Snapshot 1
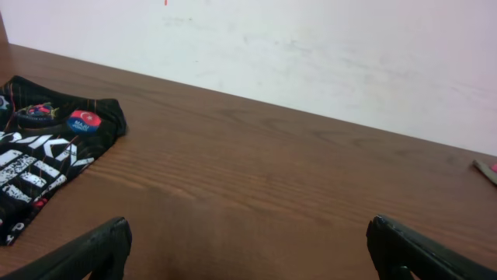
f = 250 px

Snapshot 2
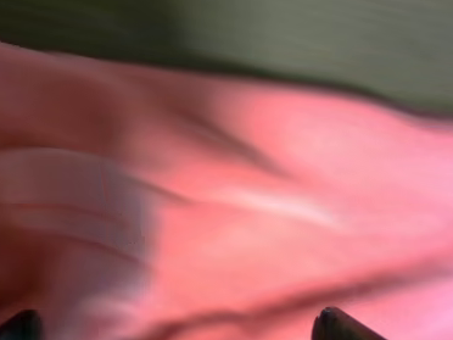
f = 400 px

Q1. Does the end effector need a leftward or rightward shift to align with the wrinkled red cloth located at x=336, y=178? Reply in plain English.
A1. Right, as far as I can tell.

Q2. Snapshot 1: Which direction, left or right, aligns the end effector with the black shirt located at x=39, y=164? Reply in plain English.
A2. Easy: left.

